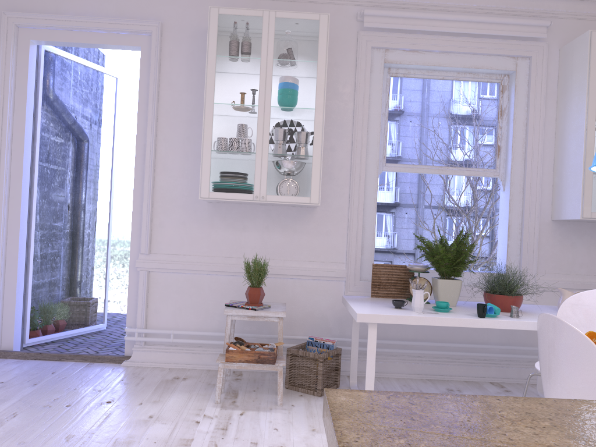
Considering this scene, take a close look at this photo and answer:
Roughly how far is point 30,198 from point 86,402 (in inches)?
72.6

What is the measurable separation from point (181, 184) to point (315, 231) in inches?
41.9

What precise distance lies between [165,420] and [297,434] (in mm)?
723

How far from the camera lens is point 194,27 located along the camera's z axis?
12.7ft

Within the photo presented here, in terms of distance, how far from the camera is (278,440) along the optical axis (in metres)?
2.61

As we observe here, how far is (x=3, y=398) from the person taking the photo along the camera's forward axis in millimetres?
2991

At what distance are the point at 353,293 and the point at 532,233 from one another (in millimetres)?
1438

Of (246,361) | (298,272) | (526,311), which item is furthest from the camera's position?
(298,272)

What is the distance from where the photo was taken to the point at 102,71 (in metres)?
4.66

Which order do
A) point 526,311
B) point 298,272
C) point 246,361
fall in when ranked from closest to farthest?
point 246,361 → point 526,311 → point 298,272

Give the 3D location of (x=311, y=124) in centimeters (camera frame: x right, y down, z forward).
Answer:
(9, -67, 350)

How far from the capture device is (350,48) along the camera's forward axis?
3907mm

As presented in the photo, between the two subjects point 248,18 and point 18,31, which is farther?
point 18,31

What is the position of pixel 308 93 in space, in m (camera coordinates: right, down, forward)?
(0.07, -0.88, 3.50)

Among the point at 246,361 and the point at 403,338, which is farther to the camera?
the point at 403,338

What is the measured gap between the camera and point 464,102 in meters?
4.08

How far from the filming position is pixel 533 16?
12.9 feet

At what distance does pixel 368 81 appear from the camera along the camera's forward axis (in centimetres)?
391

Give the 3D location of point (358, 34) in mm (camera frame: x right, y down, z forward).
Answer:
(458, -1424, 3890)

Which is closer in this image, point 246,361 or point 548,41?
point 246,361

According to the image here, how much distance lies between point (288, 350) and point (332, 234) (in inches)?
37.1

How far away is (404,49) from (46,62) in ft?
9.33

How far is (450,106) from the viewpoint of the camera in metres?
4.07
